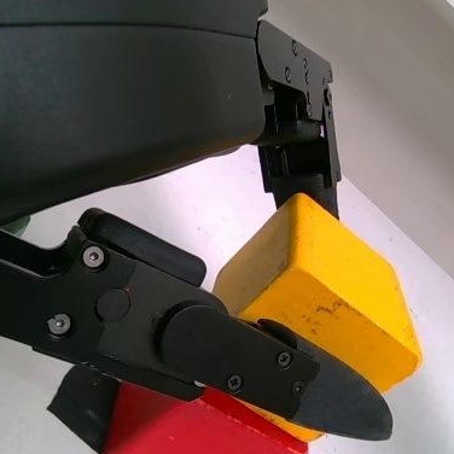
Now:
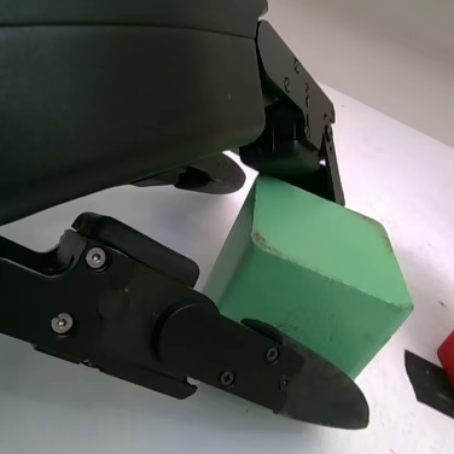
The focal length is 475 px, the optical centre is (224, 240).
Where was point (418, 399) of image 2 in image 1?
[49, 408]
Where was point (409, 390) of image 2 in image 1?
[48, 396]
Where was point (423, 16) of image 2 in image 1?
[354, 68]
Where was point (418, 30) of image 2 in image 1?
[346, 80]
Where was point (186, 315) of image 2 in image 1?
on the gripper
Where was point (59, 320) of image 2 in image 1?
on the gripper
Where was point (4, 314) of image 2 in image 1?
on the gripper
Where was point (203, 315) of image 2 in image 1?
on the gripper
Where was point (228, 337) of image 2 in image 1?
on the gripper
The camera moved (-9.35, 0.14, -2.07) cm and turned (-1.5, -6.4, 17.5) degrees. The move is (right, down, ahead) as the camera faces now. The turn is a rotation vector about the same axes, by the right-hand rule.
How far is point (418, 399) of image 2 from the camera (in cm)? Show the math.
Same point in image 1: (49, 408)
Lens distortion: small
Corrected for the turn = (49, 408) rotated by (1.5, 6.4, -17.5) degrees = (161, 425)
Disparity in x = 161 - 418 = -257 px
Pixels from centre = 161 - 224 = -63 px
Depth = (focal length × move right - pixels from centre × move ahead) / disparity = (475 × (-9.35) - (-63) × (-2.07)) / (-257) = (-4441.25 - 130.41) / (-257) = -4571.66 / (-257) = 17.8 cm
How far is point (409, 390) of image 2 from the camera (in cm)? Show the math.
Same point in image 1: (48, 396)
Lens distortion: small
Corrected for the turn = (48, 396) rotated by (1.5, 6.4, -17.5) degrees = (157, 414)
Disparity in x = 157 - 409 = -252 px
Pixels from centre = 157 - 224 = -67 px
Depth = (focal length × move right - pixels from centre × move ahead) / disparity = (475 × (-9.35) - (-67) × (-2.07)) / (-252) = (-4441.25 - 138.69) / (-252) = -4579.94 / (-252) = 18.2 cm
